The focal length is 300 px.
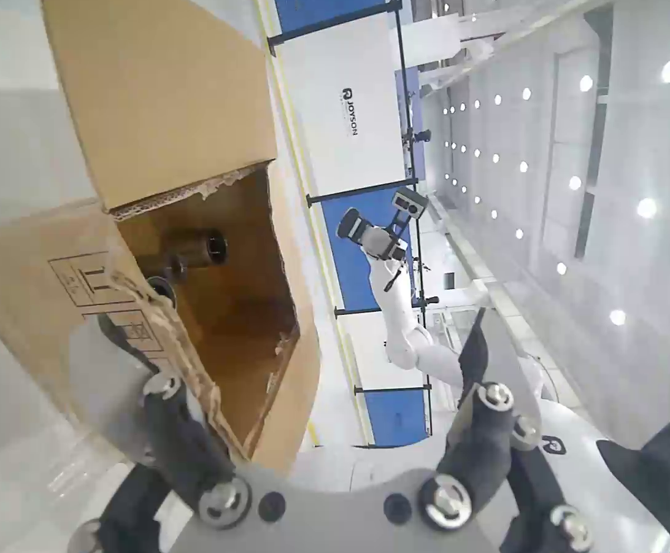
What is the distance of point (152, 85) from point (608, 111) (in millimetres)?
6672

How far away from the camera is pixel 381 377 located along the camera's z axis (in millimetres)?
3987

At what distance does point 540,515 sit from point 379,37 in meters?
3.162

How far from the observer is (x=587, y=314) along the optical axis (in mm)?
4974

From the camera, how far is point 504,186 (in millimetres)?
6890

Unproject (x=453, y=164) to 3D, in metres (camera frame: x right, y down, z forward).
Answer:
(3.159, -3.001, 8.005)

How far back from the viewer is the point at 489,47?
19.671ft

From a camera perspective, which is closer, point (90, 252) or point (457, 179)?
point (90, 252)

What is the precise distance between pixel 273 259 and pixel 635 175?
6054 mm

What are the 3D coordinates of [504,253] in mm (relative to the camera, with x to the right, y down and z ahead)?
(4156, -562, 7155)

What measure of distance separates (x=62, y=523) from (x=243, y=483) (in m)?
0.339

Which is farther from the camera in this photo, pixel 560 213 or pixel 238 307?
pixel 560 213

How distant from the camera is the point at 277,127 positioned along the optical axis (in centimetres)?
267.8

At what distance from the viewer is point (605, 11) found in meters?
4.218

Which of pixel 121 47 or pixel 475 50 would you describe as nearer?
pixel 121 47

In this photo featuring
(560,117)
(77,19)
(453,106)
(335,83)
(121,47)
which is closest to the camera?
(77,19)

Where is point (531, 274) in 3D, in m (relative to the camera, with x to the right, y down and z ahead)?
(4.328, -0.064, 6.375)

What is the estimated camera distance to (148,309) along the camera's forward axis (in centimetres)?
16.4

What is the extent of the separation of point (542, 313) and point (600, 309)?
1.205 meters

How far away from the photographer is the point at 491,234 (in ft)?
24.805

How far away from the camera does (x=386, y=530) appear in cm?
5.0

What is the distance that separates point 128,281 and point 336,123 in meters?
3.022

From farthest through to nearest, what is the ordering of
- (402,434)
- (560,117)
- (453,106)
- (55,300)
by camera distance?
(453,106) > (560,117) > (402,434) > (55,300)
